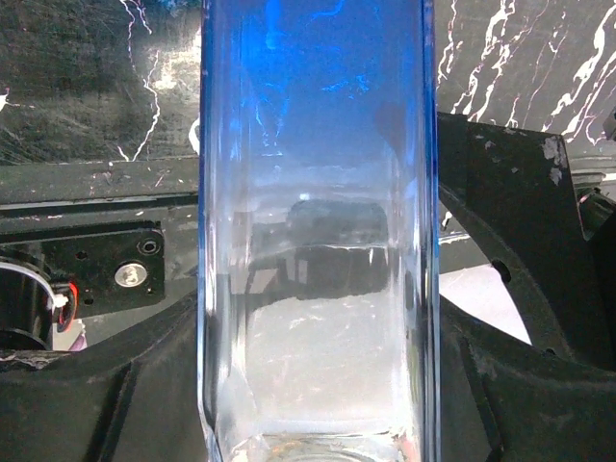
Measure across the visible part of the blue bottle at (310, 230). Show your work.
Actual size ≈ 5.6 cm
Opposite edges: (199, 230), (435, 230)
Size in the image = 435 − 199 = 236 px
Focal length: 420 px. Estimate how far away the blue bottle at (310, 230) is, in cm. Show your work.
Depth = focal length × actual size ÷ size in the image = 420 × 5.6 ÷ 236 = 10.0 cm
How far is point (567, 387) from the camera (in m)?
0.050
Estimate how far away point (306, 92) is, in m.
0.098
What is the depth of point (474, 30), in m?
0.302
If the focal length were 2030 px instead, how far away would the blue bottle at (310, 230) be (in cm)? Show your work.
Depth = focal length × actual size ÷ size in the image = 2030 × 5.6 ÷ 236 = 48.2 cm
